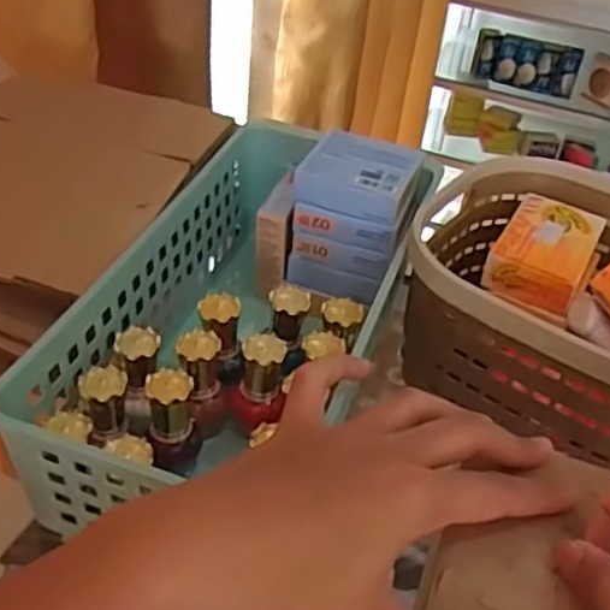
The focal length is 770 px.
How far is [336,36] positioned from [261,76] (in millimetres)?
118

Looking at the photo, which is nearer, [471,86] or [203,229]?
[203,229]

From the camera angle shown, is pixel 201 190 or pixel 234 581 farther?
pixel 201 190

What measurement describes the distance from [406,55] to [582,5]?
1.703ft

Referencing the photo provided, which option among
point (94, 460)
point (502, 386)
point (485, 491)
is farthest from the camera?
point (502, 386)

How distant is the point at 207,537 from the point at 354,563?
0.151 ft

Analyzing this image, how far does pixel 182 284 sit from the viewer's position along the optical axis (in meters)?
0.46

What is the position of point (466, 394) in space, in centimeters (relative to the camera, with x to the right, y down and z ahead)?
(8.6, 4.7, 41.0)

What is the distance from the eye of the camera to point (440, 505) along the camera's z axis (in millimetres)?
256

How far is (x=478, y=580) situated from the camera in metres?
0.27

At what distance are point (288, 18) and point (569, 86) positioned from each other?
2.884 feet

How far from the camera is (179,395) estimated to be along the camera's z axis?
0.36 metres

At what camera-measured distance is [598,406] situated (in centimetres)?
36.1

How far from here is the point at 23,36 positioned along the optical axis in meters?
0.62

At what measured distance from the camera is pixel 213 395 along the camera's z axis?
397mm

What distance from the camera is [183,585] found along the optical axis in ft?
0.73

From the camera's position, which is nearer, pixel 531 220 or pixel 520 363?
pixel 520 363

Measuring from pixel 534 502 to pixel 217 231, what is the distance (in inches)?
11.06

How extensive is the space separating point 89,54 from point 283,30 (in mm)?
434

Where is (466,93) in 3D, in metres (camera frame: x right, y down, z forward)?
(0.385, -0.507, 1.849)

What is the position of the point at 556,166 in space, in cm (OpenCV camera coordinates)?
(15.4, -8.5, 47.4)

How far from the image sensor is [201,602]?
0.728 feet

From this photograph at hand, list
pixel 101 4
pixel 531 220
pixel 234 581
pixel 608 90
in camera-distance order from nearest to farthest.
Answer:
pixel 234 581
pixel 531 220
pixel 101 4
pixel 608 90
